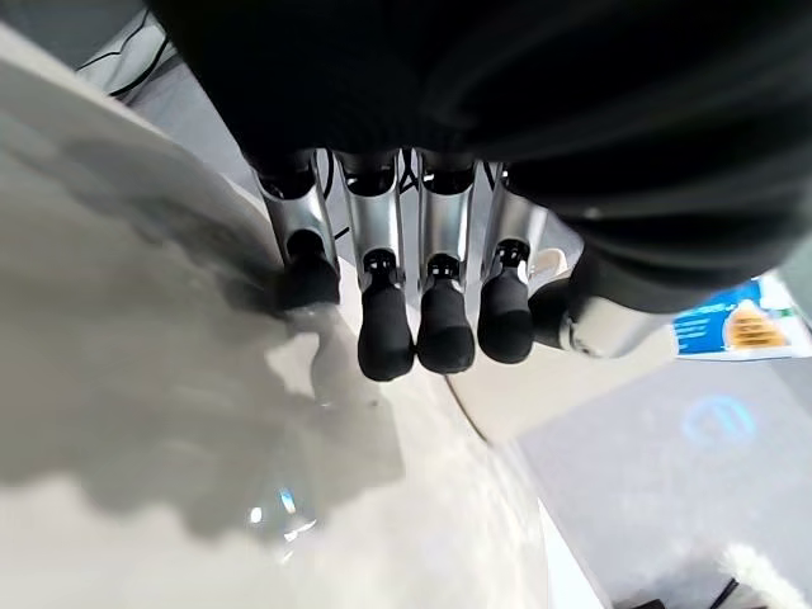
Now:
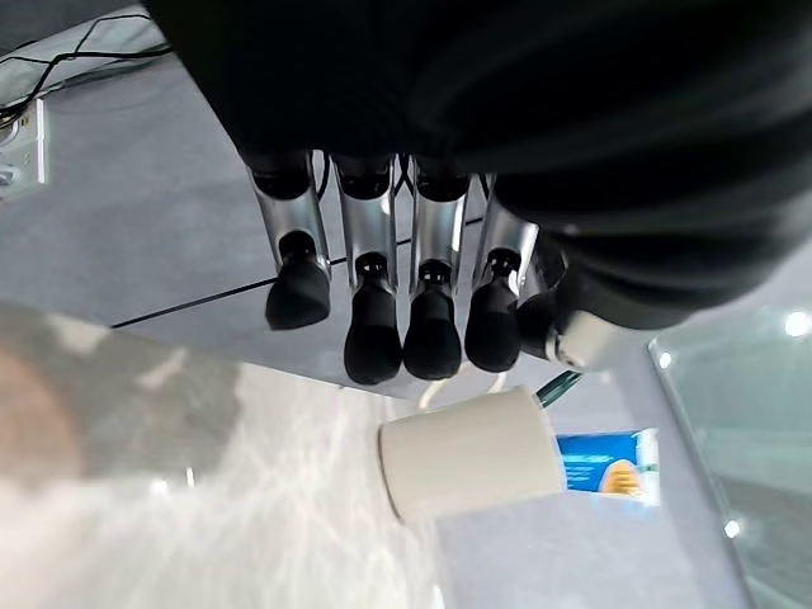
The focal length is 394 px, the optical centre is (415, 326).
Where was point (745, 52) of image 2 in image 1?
on the gripper
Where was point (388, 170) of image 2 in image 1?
on the gripper
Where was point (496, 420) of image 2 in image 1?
hidden
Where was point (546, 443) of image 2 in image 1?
hidden
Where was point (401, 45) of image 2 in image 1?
on the gripper
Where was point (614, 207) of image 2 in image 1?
on the gripper
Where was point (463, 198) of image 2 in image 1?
on the gripper
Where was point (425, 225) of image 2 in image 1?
moved
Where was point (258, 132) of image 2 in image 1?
on the gripper
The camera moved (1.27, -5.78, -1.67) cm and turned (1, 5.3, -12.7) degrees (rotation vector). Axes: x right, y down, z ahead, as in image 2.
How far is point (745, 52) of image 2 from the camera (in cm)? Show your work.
Same point in image 1: it moves with the camera, so can't triangulate
Depth ≈ 3.9 cm
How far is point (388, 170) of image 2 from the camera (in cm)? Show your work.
Same point in image 1: it moves with the camera, so can't triangulate
Depth ≈ 12.7 cm
